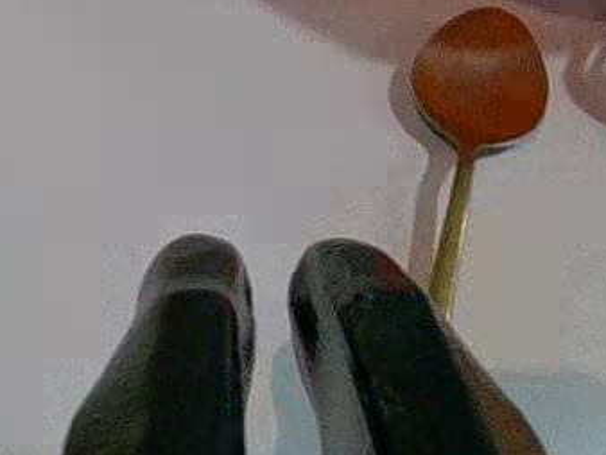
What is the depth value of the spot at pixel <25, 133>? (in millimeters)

The spot at pixel <25, 133> sits about 196 millimeters away.

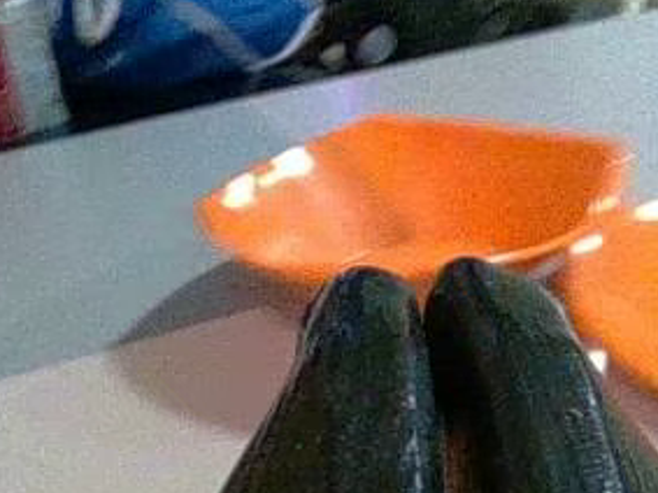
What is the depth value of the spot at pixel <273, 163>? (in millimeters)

The spot at pixel <273, 163> sits about 494 millimeters away.

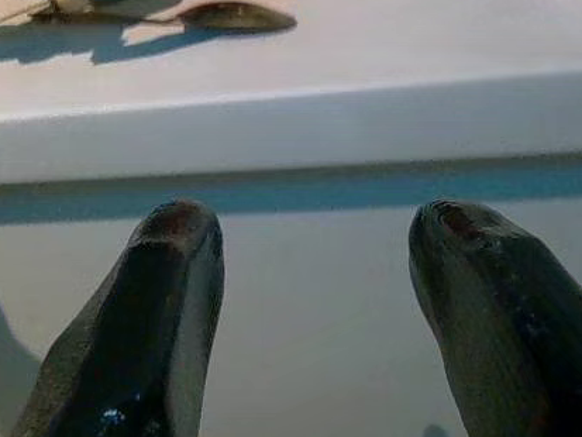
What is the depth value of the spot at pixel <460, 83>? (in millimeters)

The spot at pixel <460, 83> sits about 203 millimeters away.

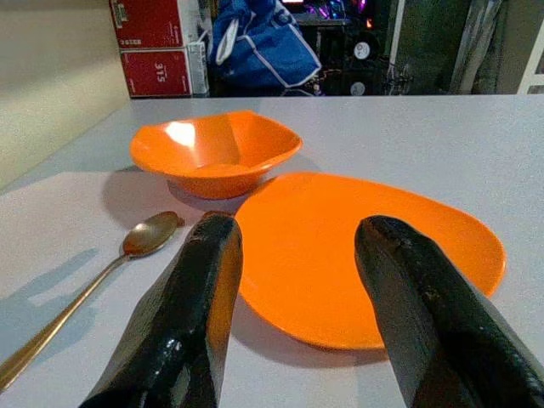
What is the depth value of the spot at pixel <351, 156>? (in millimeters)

The spot at pixel <351, 156> sits about 454 millimeters away.

